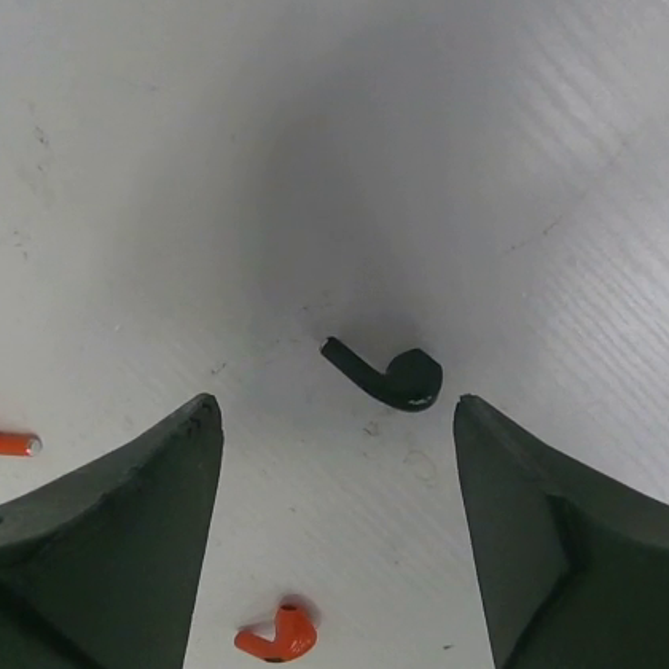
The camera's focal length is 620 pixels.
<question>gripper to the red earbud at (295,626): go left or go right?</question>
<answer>Left.</answer>
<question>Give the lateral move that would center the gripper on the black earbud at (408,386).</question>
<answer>1.8 cm to the right.</answer>
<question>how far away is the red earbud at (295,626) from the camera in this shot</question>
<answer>Approx. 20.2 cm.</answer>
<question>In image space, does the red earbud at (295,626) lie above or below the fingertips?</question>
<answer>Below.</answer>
